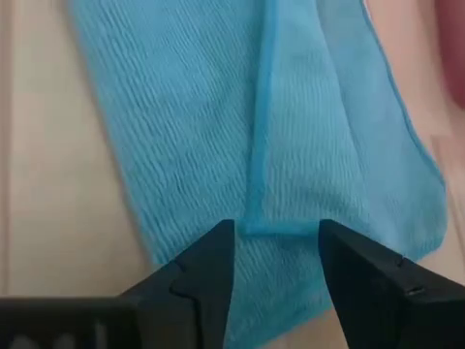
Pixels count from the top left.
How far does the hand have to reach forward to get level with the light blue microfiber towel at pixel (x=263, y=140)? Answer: approx. 3.0 cm
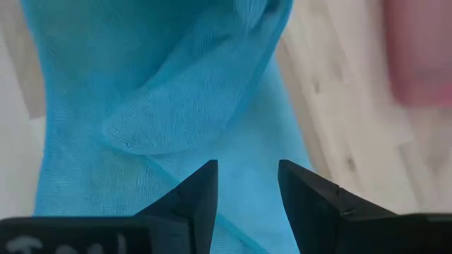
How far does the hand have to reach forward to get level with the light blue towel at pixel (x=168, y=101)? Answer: approx. 7.5 cm
